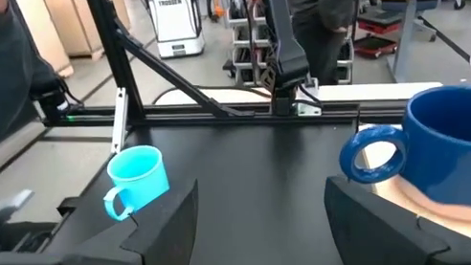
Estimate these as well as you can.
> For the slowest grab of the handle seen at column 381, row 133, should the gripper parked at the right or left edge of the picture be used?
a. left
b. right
a. left
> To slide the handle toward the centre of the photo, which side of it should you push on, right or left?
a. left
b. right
b. right
